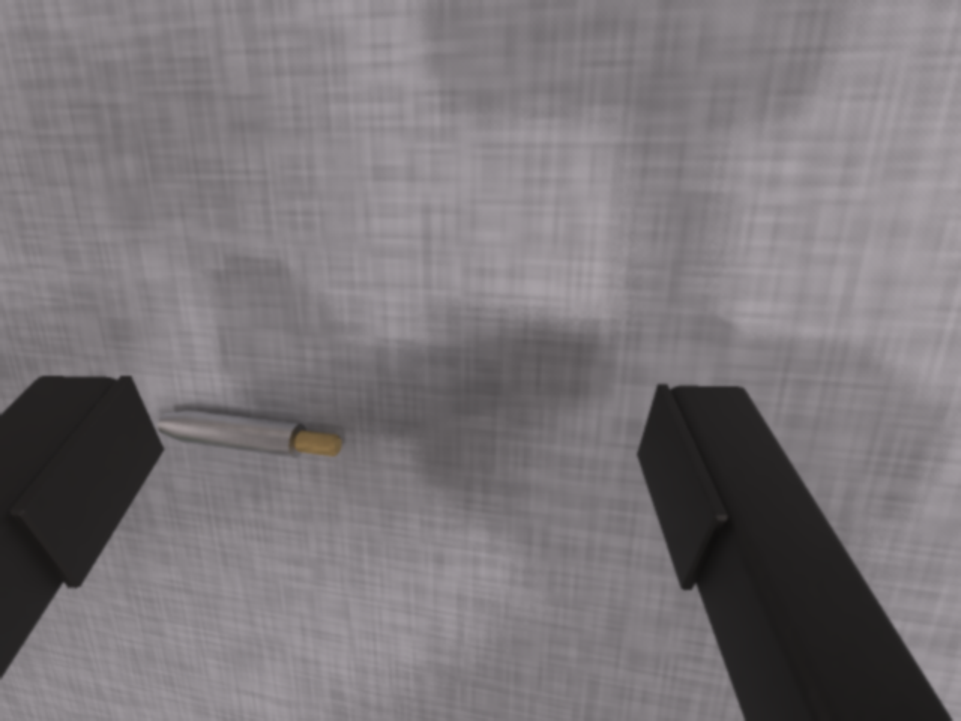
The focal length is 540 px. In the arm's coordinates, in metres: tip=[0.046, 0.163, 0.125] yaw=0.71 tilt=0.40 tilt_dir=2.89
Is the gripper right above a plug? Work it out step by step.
Plug: pixel (247, 434)
Spot straight below the gripper: (460, 350)
Gap right in the image ≈ -0.052 m
Gap up in the image ≈ -0.024 m
Image right, in the arm's axes = (cos(yaw), sin(yaw)) = (cos(0.71), sin(0.71)) = (0.758, 0.652)
Image up, in the arm's axes = (-sin(yaw), cos(yaw)) = (-0.652, 0.758)
Move = gap right × image right + gap up × image up = -0.052 × (0.758, 0.652) + (-0.024) × (-0.652, 0.758) = (-0.024, -0.052) m
New position = tip + move = (0.046, 0.163) + (-0.024, -0.052) = (0.022, 0.111) m
Distance to move = √((-0.024)² + (-0.052)²) = 0.057 m
Lined up (within 0.02 m)? 0.057 ≥ 0.02, so no
